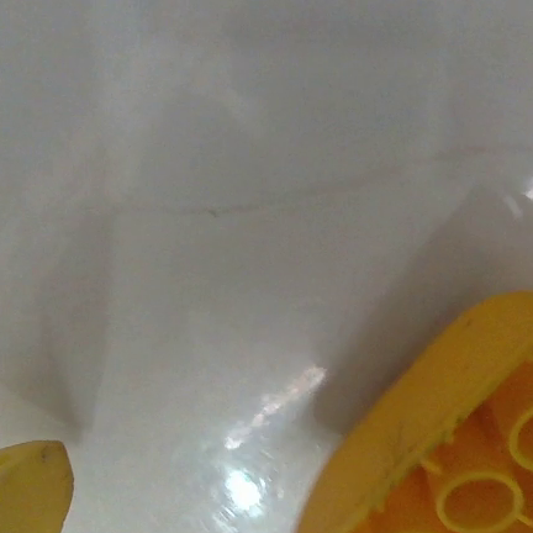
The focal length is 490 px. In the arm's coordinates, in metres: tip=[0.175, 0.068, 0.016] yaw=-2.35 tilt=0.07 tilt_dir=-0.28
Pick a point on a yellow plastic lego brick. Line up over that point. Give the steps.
Yellow plastic lego brick: pixel (526, 425)
Going straight down, the gripper lands at: (312, 468)
Error right in the picture ~ 0.032 m
Error up in the picture ~ 0.022 m
Picture right, in the arm's axes = (cos(yaw), sin(yaw)) = (cos(-2.35), sin(-2.35)) = (-0.703, -0.711)
Picture up, in the arm's axes = (-sin(yaw), cos(yaw)) = (0.711, -0.703)
Move = error right * picture right + error up * picture up = 0.032 * (-0.703, -0.711) + 0.022 * (0.711, -0.703) = (-0.007, -0.038) m
Target = tip + move = (0.175, 0.068) + (-0.007, -0.038) = (0.168, 0.030) m
Length of the move = sqrt((-0.007)**2 + (-0.038)**2) = 0.039 m
Already lined up (within 0.02 m)? 0.039 >= 0.02, so no
